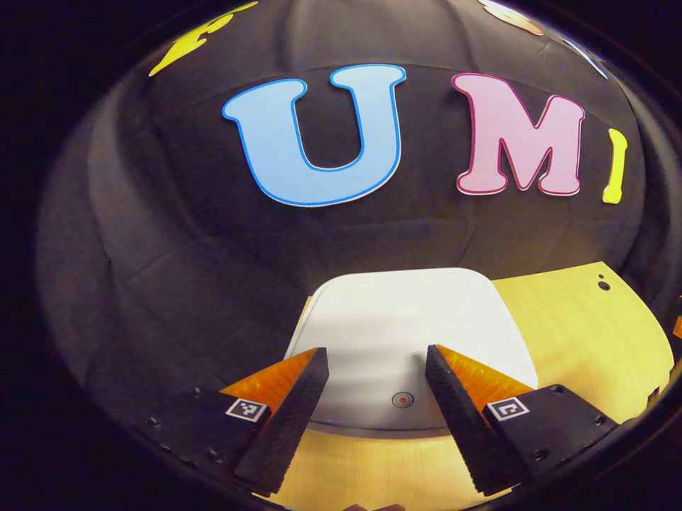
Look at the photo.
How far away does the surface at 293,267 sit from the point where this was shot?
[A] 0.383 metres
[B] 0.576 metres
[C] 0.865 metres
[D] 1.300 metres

[B]

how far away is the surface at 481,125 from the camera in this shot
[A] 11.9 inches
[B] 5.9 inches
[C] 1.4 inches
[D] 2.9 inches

[A]

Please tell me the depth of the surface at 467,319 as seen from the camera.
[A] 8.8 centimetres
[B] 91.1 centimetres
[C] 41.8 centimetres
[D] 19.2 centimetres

[D]

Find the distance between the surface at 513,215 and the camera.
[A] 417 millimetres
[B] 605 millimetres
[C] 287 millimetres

[A]

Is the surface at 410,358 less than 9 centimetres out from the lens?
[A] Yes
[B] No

[B]

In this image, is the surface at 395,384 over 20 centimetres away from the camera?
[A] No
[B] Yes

[A]

